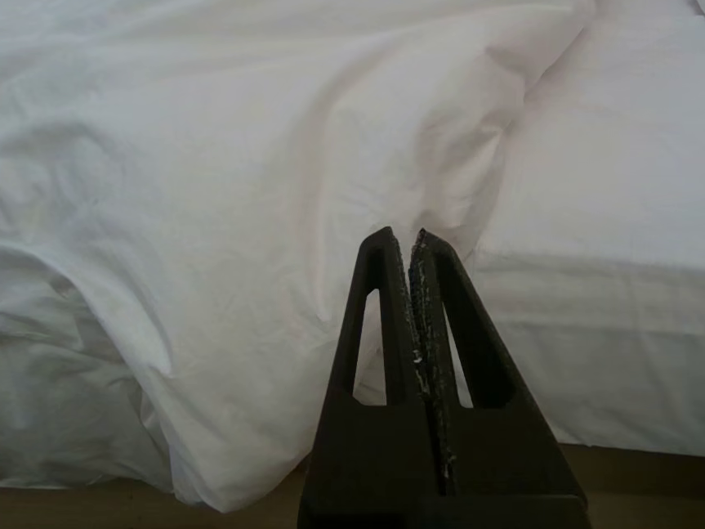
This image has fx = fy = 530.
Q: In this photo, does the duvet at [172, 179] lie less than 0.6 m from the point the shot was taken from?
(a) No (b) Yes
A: b
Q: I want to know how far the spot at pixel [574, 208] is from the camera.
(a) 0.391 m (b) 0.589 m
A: a
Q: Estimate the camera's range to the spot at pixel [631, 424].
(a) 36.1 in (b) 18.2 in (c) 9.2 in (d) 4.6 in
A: b
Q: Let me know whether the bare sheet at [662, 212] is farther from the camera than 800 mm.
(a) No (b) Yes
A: a
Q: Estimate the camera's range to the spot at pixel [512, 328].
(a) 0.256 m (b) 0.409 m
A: b
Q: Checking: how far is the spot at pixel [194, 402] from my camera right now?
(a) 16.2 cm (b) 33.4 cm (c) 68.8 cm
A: b
